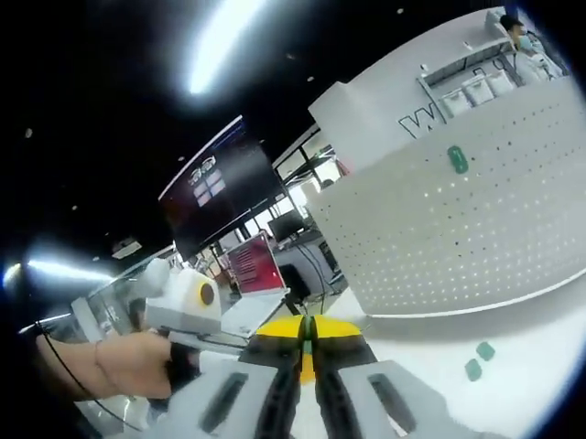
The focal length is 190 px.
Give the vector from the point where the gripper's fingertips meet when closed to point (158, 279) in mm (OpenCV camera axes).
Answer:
(-149, -4, 11)

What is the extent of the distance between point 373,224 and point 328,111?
2.886 metres

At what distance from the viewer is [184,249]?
769 millimetres

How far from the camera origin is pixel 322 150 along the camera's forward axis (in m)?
3.825

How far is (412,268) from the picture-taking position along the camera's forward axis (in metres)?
0.348

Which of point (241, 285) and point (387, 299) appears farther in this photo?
point (241, 285)

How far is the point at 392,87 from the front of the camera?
1.996 metres

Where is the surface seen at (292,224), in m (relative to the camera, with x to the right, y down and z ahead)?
(-0.191, -0.004, 2.993)

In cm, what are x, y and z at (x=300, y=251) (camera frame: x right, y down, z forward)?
(-5.5, 35.2, 258.0)

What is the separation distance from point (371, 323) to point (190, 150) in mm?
3089

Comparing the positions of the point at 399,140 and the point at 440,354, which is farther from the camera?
the point at 399,140

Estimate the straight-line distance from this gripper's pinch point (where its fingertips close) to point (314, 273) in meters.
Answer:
2.517

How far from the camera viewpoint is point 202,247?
744mm

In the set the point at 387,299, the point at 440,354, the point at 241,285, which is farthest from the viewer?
the point at 241,285

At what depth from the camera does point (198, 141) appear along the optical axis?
7.678 ft

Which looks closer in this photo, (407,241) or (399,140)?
(407,241)

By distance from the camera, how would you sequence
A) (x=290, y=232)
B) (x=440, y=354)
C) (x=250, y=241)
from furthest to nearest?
(x=290, y=232), (x=250, y=241), (x=440, y=354)

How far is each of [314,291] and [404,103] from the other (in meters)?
2.965

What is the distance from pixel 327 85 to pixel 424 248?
3.019m

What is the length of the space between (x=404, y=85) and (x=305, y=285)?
319.9 centimetres

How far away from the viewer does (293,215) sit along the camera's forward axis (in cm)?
307.2

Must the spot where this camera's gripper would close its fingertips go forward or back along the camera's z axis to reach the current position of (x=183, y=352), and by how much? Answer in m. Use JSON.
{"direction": "back", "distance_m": 0.018}

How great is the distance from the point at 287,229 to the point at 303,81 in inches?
86.97

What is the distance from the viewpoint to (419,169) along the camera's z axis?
26.9 centimetres

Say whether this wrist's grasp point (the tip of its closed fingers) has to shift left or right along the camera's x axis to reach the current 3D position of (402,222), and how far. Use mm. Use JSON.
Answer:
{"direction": "right", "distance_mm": 170}

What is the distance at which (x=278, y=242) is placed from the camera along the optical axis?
3.010 m

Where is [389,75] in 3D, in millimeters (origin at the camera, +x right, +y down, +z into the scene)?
(1193, -2110, 1927)
